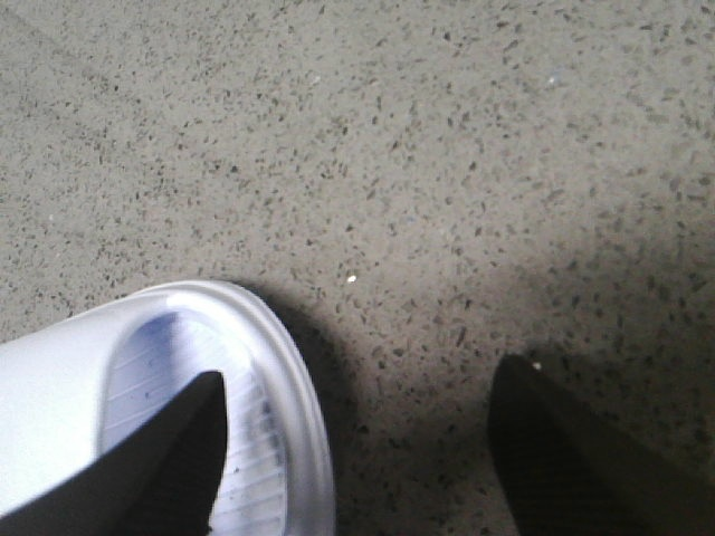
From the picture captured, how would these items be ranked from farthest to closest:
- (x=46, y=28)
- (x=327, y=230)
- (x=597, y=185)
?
(x=46, y=28)
(x=327, y=230)
(x=597, y=185)

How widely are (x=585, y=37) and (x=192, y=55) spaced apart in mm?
153

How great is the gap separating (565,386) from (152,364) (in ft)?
0.352

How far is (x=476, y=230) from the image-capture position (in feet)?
0.480

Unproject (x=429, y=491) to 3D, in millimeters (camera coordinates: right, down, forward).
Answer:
(16, 56, 131)

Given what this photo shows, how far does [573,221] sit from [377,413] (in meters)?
0.070

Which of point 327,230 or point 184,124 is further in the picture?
point 184,124

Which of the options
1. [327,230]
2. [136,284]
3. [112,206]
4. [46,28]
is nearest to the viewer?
[327,230]

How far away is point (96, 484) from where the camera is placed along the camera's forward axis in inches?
2.91

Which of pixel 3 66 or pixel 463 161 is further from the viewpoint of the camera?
pixel 3 66

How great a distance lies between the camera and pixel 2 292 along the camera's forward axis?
0.768 ft

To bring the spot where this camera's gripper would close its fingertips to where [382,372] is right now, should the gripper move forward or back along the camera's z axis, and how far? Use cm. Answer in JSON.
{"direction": "forward", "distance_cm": 2.8}

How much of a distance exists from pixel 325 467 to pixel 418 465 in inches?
1.07

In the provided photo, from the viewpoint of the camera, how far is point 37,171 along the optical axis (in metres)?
0.251

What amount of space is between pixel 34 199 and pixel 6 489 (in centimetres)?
15.5

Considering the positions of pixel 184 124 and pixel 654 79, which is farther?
pixel 184 124

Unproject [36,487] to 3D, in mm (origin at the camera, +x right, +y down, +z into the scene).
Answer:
(-74, 53, 125)

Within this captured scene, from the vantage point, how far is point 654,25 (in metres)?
0.142

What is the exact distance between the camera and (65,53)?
27.2cm

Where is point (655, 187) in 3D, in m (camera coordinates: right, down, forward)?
(0.069, -0.016, 0.130)

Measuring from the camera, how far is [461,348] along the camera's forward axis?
0.138 m

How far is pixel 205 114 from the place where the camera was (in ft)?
0.691

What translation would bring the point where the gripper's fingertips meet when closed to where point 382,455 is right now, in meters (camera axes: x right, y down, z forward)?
(0.005, 0.018, 0.021)

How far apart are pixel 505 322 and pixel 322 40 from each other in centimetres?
12.1

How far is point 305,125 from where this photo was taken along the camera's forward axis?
7.30 inches

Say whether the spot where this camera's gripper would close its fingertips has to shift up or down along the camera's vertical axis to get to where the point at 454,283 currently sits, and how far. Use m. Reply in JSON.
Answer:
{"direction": "up", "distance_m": 0.025}

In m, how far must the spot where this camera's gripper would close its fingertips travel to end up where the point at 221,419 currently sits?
0.030
